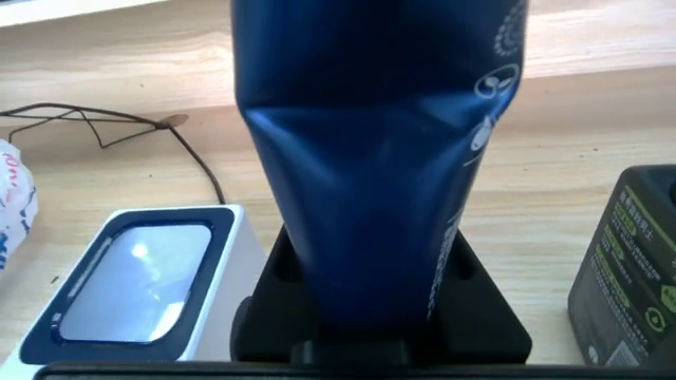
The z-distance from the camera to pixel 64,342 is 15.8 cm.
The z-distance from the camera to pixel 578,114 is 35.2 cm.
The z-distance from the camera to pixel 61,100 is 53.9 cm.
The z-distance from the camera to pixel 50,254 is 31.3 cm.
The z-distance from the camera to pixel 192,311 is 15.9 cm.
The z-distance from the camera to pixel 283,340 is 6.7 cm.
